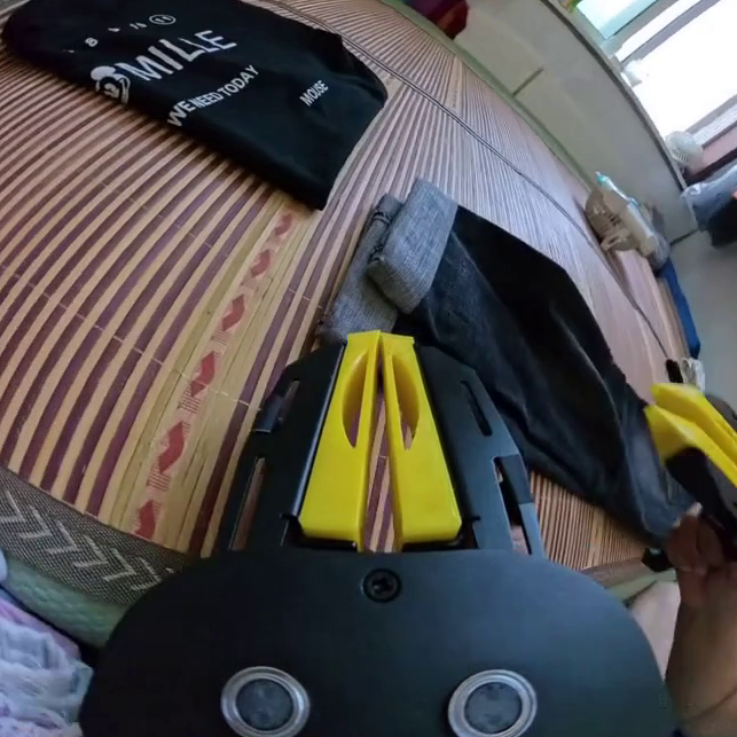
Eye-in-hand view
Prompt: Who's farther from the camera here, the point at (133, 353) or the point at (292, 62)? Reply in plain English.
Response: The point at (292, 62), by depth.

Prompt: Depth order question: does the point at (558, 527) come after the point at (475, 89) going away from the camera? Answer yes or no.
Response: no

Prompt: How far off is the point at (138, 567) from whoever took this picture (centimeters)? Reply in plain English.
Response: Close to 15.0 cm.

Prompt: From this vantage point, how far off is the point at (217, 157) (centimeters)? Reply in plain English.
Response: It's roughly 26.8 cm from the lens.

